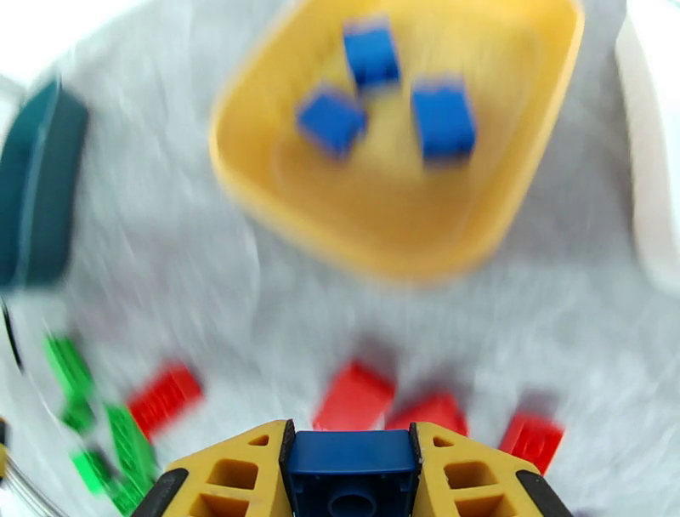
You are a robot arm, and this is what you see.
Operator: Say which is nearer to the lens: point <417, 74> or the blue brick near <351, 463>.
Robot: That would be the blue brick near <351, 463>.
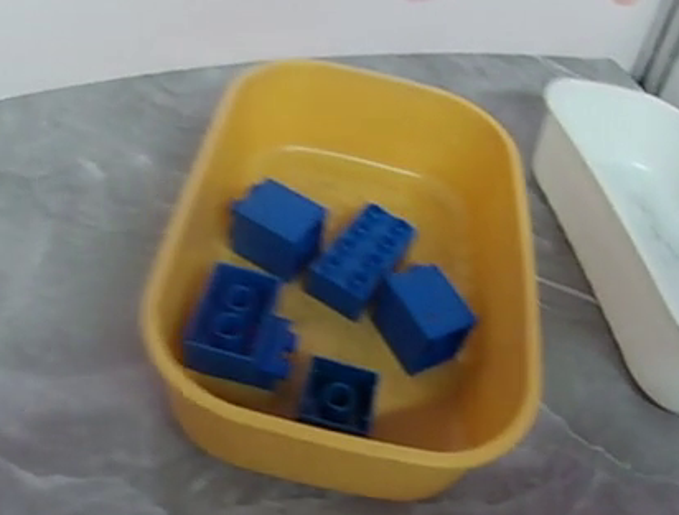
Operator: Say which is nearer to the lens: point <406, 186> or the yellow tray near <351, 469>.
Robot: That would be the yellow tray near <351, 469>.
